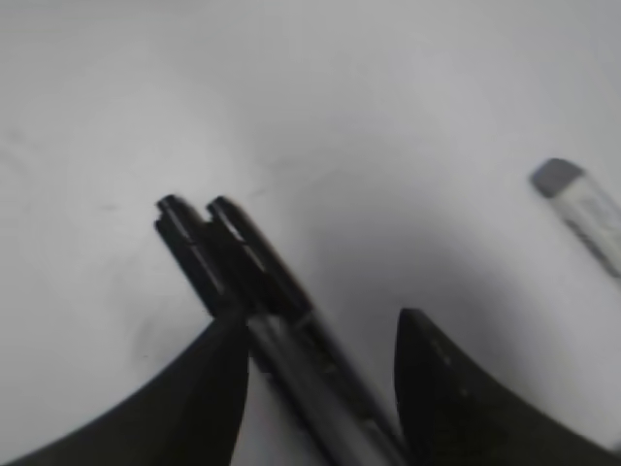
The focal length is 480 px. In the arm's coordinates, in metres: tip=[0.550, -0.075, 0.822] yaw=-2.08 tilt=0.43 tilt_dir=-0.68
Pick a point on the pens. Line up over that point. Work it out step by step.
Pens: pixel (254, 247)
Going straight down, the gripper lands at: (307, 314)
Offset right in the picture ≈ -0.019 m
Offset up in the picture ≈ 0.023 m
Picture right, in the arm's axes = (cos(yaw), sin(yaw)) = (cos(-2.08), sin(-2.08)) = (-0.487, -0.873)
Picture up, in the arm's axes = (-sin(yaw), cos(yaw)) = (0.873, -0.487)
Move = offset right × picture right + offset up × picture up = -0.019 × (-0.487, -0.873) + 0.023 × (0.873, -0.487) = (0.029, 0.005) m
Target = tip + move = (0.550, -0.075) + (0.029, 0.005) = (0.579, -0.070) m
Length of the move = √(0.029² + 0.005²) = 0.029 m
Lined up before the move (within 0.02 m)? 0.029 ≥ 0.02, so no
